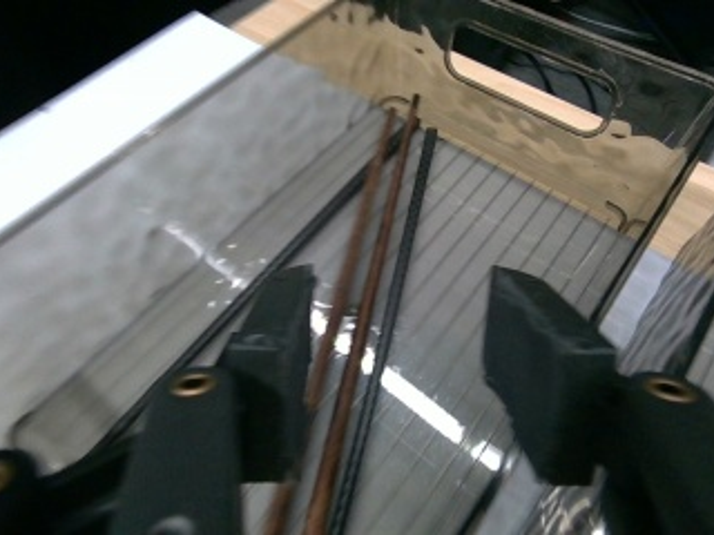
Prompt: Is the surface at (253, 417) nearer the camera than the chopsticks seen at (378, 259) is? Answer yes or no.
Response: Yes

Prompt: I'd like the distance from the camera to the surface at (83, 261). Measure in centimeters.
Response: 17.6 centimeters

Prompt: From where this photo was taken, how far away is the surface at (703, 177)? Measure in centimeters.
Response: 24.7 centimeters

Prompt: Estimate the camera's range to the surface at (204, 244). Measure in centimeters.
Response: 22.3 centimeters

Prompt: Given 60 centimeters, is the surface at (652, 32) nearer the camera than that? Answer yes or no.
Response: No

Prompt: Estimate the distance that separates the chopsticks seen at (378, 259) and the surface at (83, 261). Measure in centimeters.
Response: 11.9 centimeters

